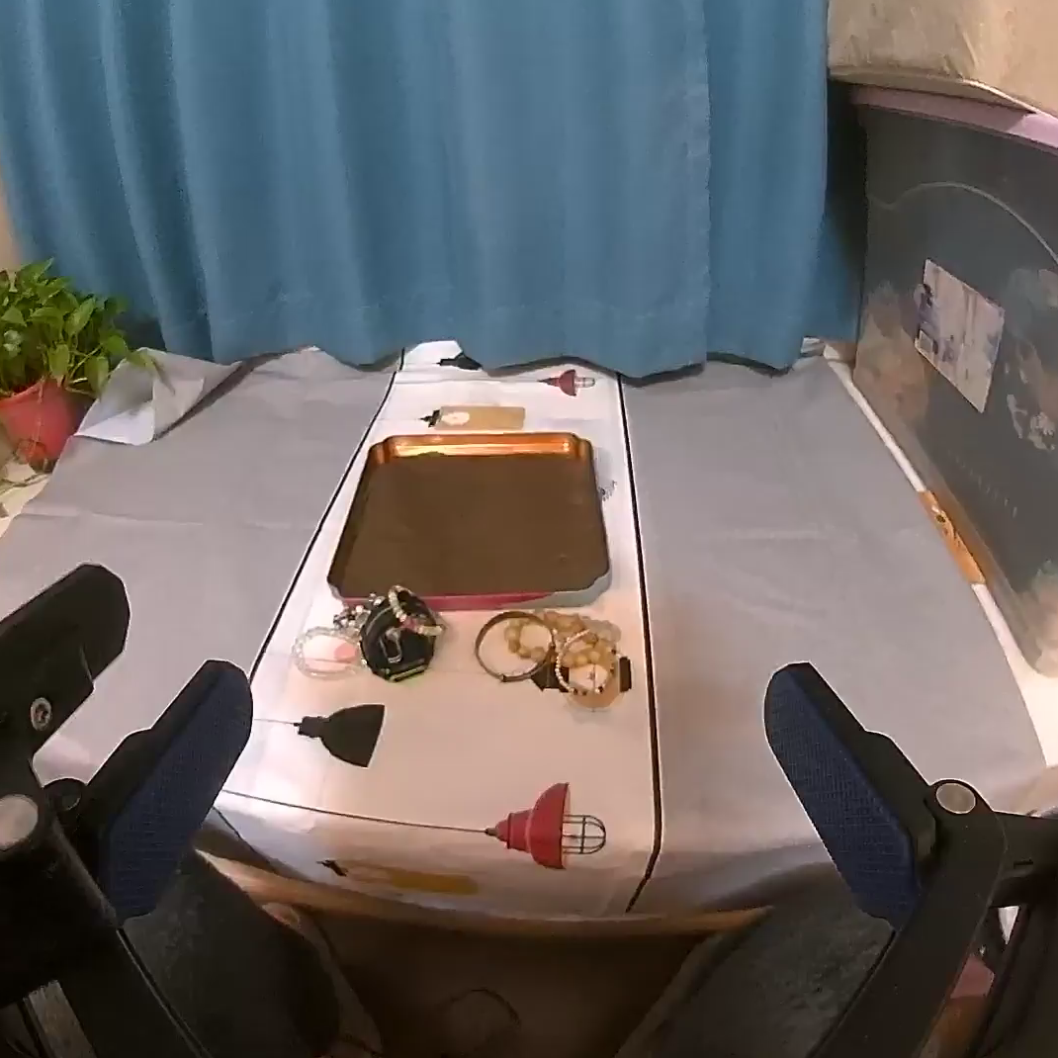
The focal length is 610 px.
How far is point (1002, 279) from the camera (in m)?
0.394
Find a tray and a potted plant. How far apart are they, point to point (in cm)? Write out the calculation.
Tray: at (467, 519), depth: about 62.0 cm
Potted plant: at (22, 354), depth: about 65.1 cm
Offset across the image: about 68.4 cm
Depth offset = 65.1 - 62.0 = 3.1 cm
Distance = sqrt(offset across the image^2 + depth offset^2) = sqrt(68.4^2 + 3.1^2) = 68.5 cm
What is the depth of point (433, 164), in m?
0.726
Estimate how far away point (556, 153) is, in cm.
66.9
